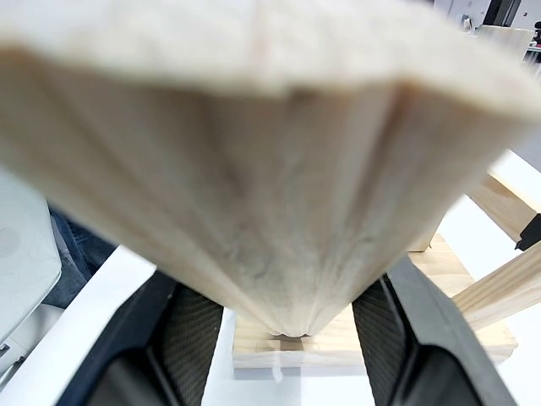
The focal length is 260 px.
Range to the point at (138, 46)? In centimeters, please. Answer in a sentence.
That's 6.7 cm.
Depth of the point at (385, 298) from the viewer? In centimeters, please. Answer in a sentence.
It's 6.4 cm away.
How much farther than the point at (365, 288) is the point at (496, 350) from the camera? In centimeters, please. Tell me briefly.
Roughly 8.1 cm farther from the camera.
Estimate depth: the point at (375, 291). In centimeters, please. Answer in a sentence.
The camera is 6.7 cm from the point at (375, 291).
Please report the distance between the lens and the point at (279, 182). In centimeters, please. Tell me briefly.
Maybe 6.8 cm.
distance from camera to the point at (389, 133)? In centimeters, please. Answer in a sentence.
The point at (389, 133) sits about 7.1 cm away.
